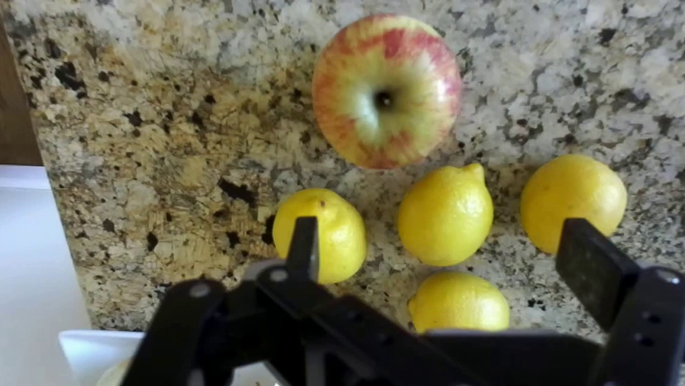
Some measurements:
### Determine whether the point at (257,142) or the point at (6,122) is closer to the camera. Answer in JSON.
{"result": "point at (257,142)"}

### Determine whether the point at (637,295) or the point at (324,231) is closer to the camera. Answer in JSON.
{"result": "point at (637,295)"}

### Determine whether the point at (391,179) or the point at (581,296) is closer to the camera. Answer in JSON.
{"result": "point at (581,296)"}

### Give me the depth of the point at (632,59). Use meters. Answer in JSON.
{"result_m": 0.26}

### Find the real distance, not the image one, between the point at (632,59) and the point at (324,231). Use meters. Answer in JSON.
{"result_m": 0.21}

### In the actual world, the point at (637,295) is how far from the point at (581,296) (meters)? Answer in JSON.
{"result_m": 0.04}

### Estimate how far the point at (391,179) lies from the point at (257,142) in the physical scene. Use meters. Answer in JSON.
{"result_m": 0.10}

